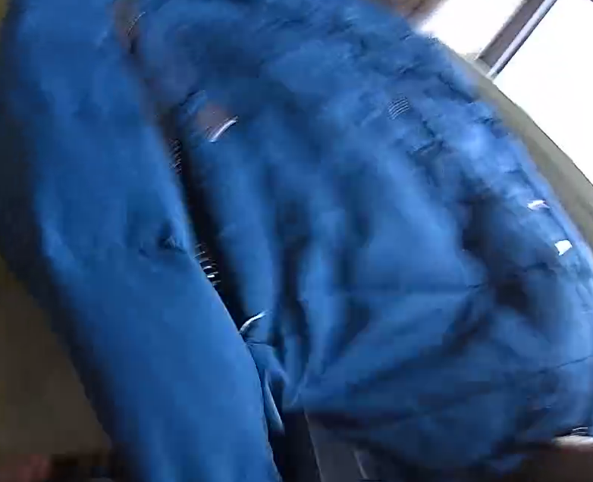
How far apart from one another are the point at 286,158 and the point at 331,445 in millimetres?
117

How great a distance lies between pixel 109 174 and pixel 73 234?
21mm

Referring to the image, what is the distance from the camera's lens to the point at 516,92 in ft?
3.90

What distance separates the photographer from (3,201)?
0.10 metres

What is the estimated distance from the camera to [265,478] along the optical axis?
8.1cm

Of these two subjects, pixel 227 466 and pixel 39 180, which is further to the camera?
pixel 39 180

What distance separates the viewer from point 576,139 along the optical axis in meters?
1.06

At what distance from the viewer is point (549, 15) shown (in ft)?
3.58

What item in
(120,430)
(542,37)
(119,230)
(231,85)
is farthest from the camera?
(542,37)

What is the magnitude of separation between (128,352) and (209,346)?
16mm

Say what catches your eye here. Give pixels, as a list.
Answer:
- blue quilted jacket [312, 212]

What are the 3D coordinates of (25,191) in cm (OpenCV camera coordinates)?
(-6.4, -1.3, 9.8)

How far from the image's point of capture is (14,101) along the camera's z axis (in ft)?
0.37

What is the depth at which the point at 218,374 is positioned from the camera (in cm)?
8.7

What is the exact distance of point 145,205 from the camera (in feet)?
0.34

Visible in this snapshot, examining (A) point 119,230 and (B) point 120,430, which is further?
(A) point 119,230

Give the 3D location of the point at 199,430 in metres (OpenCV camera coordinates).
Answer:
(-0.017, 0.035, 0.079)
